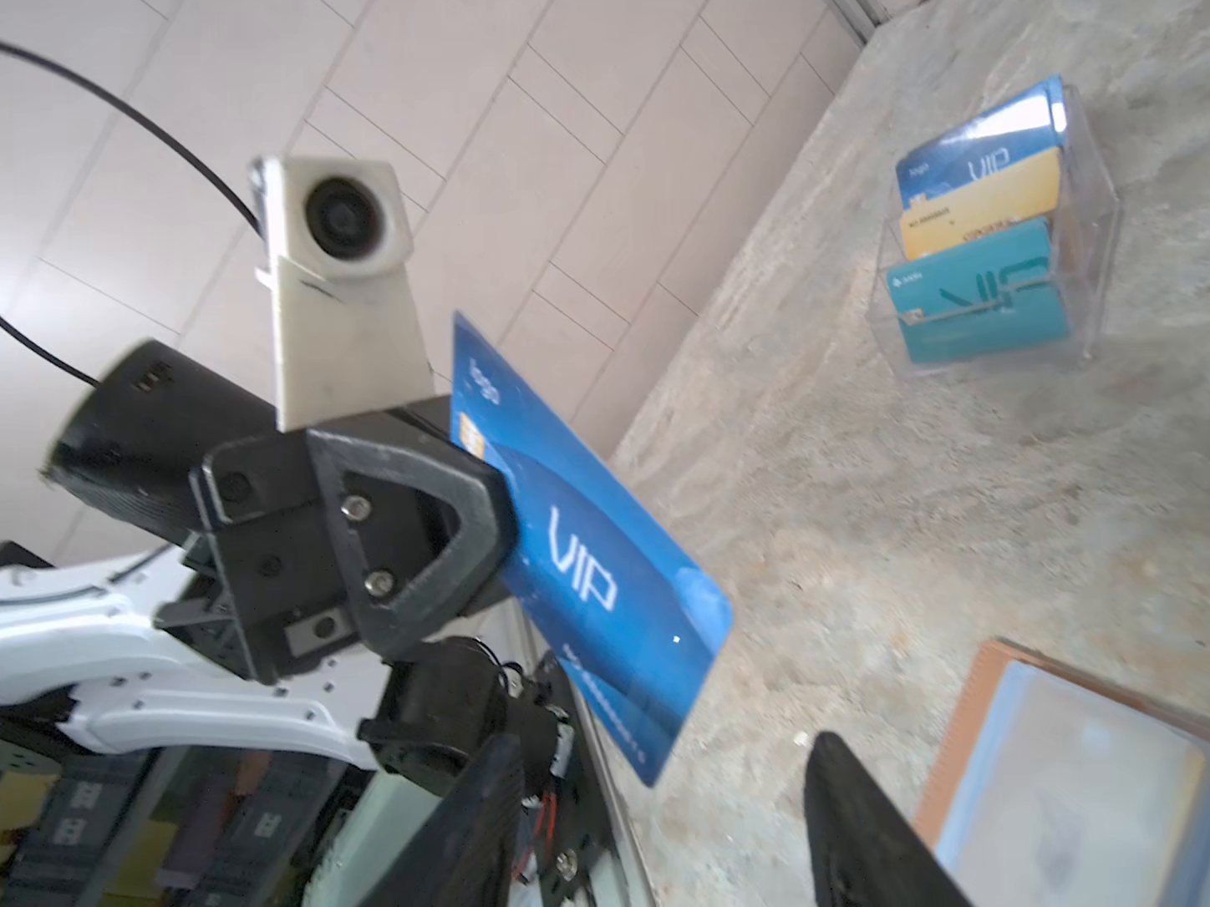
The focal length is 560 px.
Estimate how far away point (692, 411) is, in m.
0.568
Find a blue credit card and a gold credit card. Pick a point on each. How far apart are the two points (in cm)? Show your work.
Blue credit card: pixel (623, 602), depth ~ 10.0 cm
Gold credit card: pixel (1013, 195), depth ~ 29.5 cm
Difference in the image plane ~ 24.5 cm
Depth difference = 29.5 - 10.0 = 19.5 cm
Straight-line distance = sqrt(difference in the image plane**2 + depth difference**2) = sqrt(24.5**2 + 19.5**2) = 31.3 cm
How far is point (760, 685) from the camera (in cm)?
34.4
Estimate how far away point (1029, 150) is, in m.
0.295
